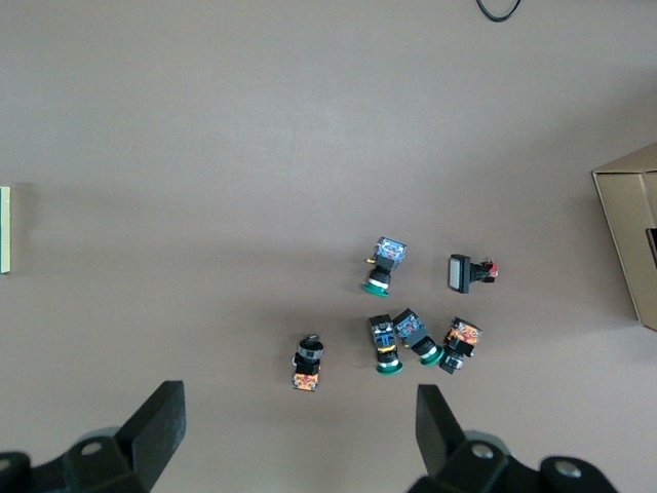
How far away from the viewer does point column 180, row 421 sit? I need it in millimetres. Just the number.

146

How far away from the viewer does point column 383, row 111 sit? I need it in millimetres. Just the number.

535

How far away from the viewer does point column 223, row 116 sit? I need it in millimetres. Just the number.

531

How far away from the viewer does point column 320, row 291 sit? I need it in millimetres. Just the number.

568

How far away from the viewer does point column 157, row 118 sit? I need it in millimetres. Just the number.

530

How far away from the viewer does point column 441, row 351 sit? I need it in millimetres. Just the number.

559

